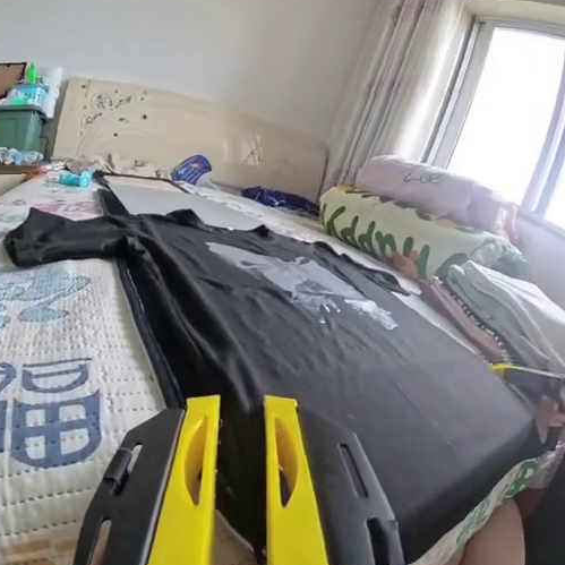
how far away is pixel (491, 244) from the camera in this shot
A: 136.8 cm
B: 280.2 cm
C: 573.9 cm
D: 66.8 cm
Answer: A: 136.8 cm
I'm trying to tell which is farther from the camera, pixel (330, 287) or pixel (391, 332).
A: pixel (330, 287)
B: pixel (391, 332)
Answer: A: pixel (330, 287)
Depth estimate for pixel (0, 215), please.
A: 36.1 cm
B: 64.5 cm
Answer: B: 64.5 cm
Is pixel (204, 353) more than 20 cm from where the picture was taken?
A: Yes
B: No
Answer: A: Yes
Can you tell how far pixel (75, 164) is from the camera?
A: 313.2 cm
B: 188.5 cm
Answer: B: 188.5 cm
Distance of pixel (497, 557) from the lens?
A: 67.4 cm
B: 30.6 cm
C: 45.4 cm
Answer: C: 45.4 cm
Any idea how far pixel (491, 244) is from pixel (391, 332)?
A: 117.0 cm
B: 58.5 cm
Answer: A: 117.0 cm
